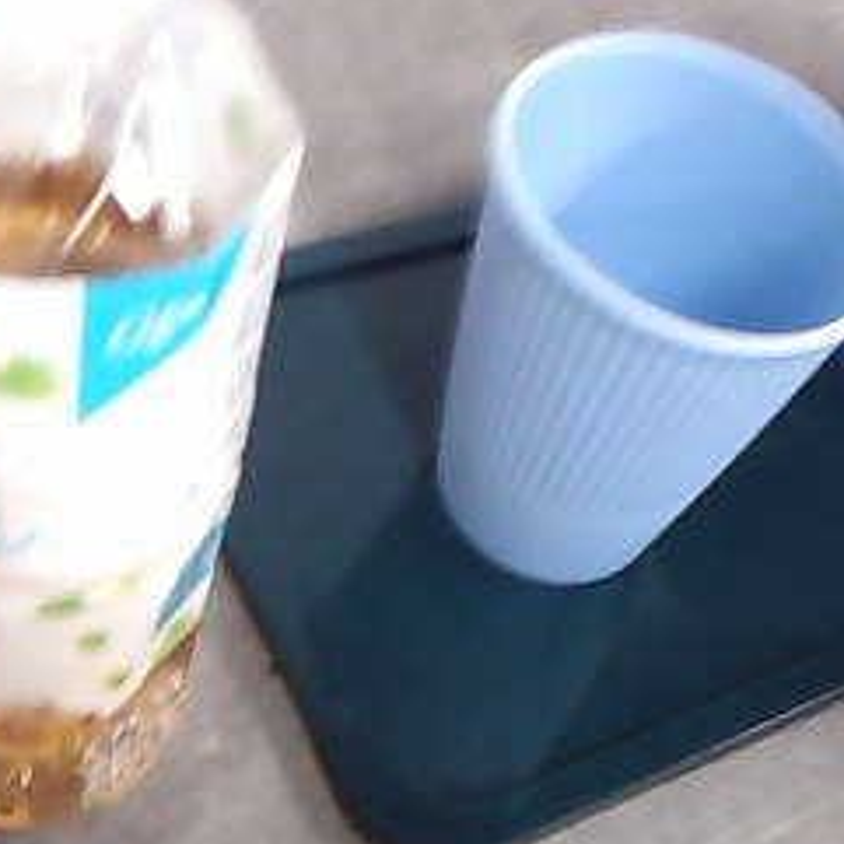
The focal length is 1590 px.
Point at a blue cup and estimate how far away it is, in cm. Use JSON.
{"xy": [688, 243], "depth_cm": 36.4}
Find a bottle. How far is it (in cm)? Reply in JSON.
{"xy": [40, 138], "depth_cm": 18.1}
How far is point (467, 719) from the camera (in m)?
0.35
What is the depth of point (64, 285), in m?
0.18
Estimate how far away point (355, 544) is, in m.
0.37
